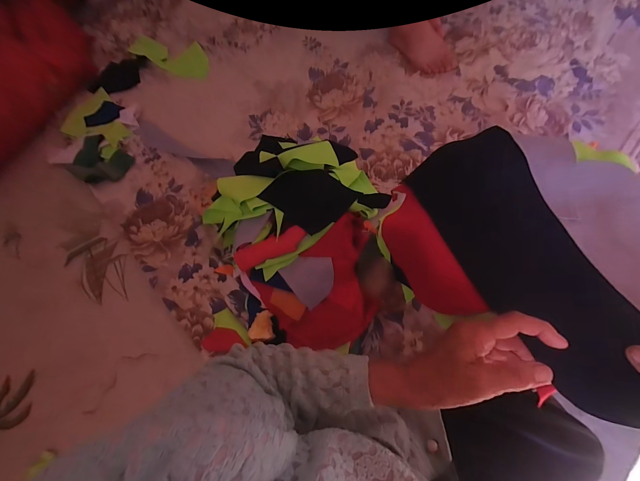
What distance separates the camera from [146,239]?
0.64 metres

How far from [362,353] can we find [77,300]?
0.60 metres

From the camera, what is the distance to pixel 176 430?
0.479 ft

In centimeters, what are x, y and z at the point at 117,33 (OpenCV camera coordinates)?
(-62.6, -63.8, 86.9)

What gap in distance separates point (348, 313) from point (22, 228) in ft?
2.40

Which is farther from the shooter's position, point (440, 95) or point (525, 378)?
point (440, 95)

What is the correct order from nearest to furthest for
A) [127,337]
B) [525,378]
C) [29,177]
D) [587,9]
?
[525,378] < [127,337] < [29,177] < [587,9]

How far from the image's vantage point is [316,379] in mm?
290

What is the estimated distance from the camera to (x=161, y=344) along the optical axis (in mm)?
566

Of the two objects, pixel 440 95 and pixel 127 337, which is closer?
pixel 127 337

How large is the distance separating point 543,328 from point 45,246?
860 millimetres

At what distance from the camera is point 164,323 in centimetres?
56.8

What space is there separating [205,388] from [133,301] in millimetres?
450

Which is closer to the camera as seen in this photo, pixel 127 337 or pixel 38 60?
pixel 127 337

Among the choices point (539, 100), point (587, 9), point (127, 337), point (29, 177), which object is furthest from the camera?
point (587, 9)

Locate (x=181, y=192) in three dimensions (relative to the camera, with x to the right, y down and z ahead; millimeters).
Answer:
(-331, -114, 674)

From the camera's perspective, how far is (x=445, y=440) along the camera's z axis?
37.0 cm

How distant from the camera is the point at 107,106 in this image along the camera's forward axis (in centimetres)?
75.3

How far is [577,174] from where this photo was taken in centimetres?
33.0

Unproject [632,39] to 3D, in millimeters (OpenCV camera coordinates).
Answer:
(832, -536, 748)

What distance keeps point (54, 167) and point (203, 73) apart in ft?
1.46

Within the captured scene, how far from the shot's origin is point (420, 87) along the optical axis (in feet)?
2.48

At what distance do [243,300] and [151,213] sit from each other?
308 mm
